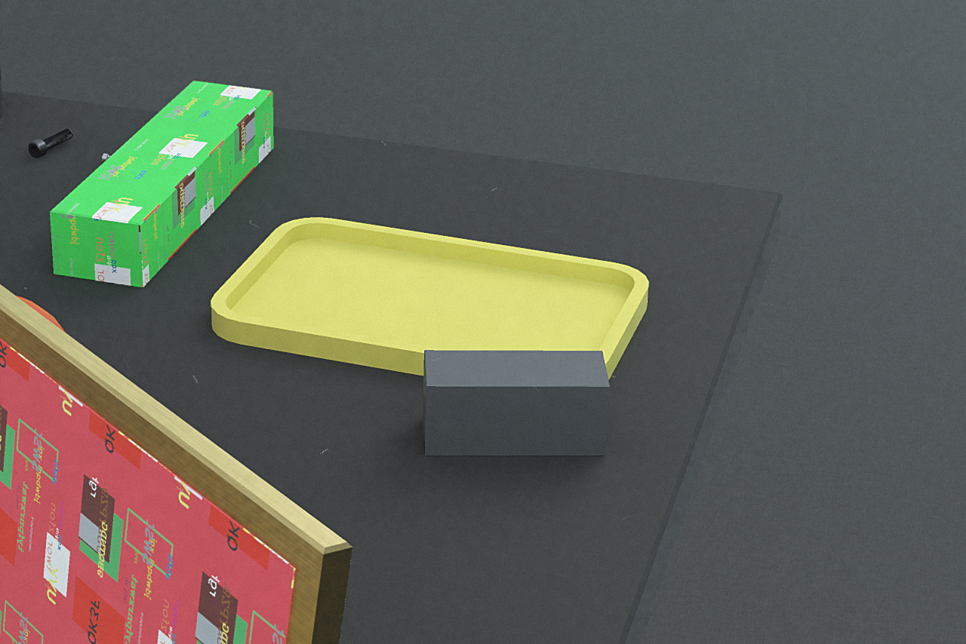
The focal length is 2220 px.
[request] How far off is the tray at 421,297 from the bolt at 48,143? Answer in a sentence.
[reply] I get 26.6 centimetres.
[request] Can you tell me whether the block at 515,403 or the bolt at 48,143 is closer to the camera? Answer in a sentence.
[reply] Pretty sure it's the block.
[request] How far from the camera would you say the box at 161,185 is? Tell me briefly.
[reply] 108.7 centimetres.
[request] Verify: pixel 186,500 has smaller depth from the camera than pixel 532,392. Yes or no?
[reply] Yes
[request] How far away does the tray at 421,297 sit from the point where this was shot? Answer in a sentence.
[reply] Its depth is about 105.7 centimetres.
[request] Find the distance between pixel 456,280 and the camera. Answer in a sentence.
[reply] The depth is 107.5 centimetres.
